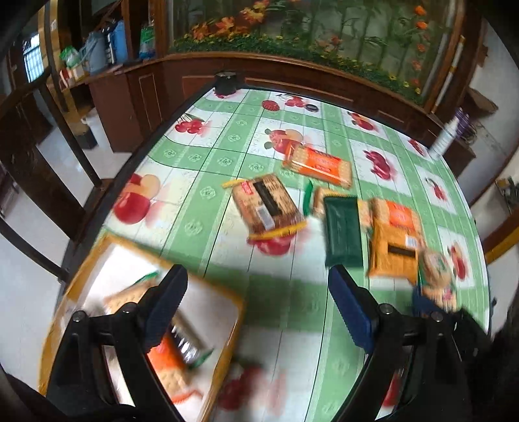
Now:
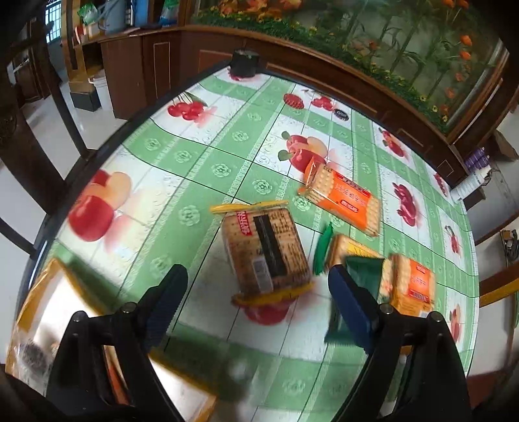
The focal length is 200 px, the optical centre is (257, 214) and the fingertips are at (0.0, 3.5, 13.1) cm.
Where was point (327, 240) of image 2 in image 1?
[310, 192]
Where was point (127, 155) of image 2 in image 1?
[153, 162]
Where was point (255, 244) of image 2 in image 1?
[257, 199]
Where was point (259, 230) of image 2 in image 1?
[258, 190]
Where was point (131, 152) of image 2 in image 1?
[155, 160]
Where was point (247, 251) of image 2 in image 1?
[252, 204]
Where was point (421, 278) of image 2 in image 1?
[401, 214]
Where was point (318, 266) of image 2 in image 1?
[306, 211]
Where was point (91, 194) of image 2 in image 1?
[129, 191]
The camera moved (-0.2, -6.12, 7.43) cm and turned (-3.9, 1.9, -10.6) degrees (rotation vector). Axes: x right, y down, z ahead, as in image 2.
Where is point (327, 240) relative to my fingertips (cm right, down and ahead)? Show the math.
Same point in image 1: (310, 192)
Lens distortion: small
Corrected for the turn = (310, 192) rotated by (3.9, -1.9, 10.6) degrees = (308, 188)
Parallax in y = 188 - 240 = -52 px
Pixels from centre = 188 - 214 = -26 px
Depth = (focal length * move down - pixels from centre * move ahead) / parallax = (200 * (-6.12) - (-26) * 7.43) / (-52) = (-1224 - (-193.18)) / (-52) = -1030.82 / (-52) = 19.8 cm
Right of the camera: about 7.3 cm
Down from the camera: about 2.7 cm
Offset = (right, down, depth) - fingertips = (7.3, 2.7, 19.8) - (0.0, 3.5, 13.1) = (7.3, -0.8, 6.7) cm
Between the fingers? no
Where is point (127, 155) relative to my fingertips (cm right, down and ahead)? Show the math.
Same point in image 1: (153, 162)
Lens distortion: large, but it has little effect on this depth
Corrected for the turn = (153, 162) rotated by (3.9, -1.9, 10.6) degrees = (155, 126)
Parallax in y = 126 - 155 = -29 px
Pixels from centre = 126 - 214 = -88 px
Depth = (focal length * move down - pixels from centre * move ahead) / parallax = (200 * (-6.12) - (-88) * 7.43) / (-29) = (-1224 - (-653.84)) / (-29) = -570.16 / (-29) = 19.7 cm
Right of the camera: about -15.6 cm
Down from the camera: about -7.1 cm
Offset = (right, down, depth) - fingertips = (-15.6, -7.1, 19.7) - (0.0, 3.5, 13.1) = (-15.6, -10.6, 6.6) cm
Between the fingers? no
